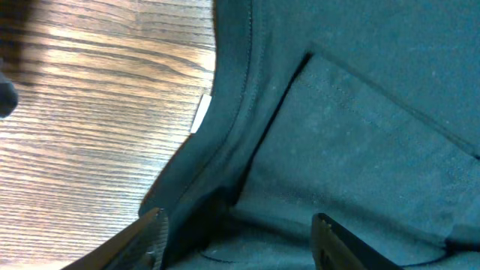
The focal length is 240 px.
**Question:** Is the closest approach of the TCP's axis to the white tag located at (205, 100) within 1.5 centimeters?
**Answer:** Nope

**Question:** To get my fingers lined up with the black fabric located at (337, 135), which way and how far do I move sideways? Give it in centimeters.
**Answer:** 6.8 right

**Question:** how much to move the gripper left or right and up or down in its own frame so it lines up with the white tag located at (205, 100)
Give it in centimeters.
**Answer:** 2.1 left and 2.5 up

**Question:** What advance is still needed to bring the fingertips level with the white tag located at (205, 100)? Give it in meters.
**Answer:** 0.077

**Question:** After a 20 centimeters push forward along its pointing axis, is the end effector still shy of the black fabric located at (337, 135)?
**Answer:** Nope

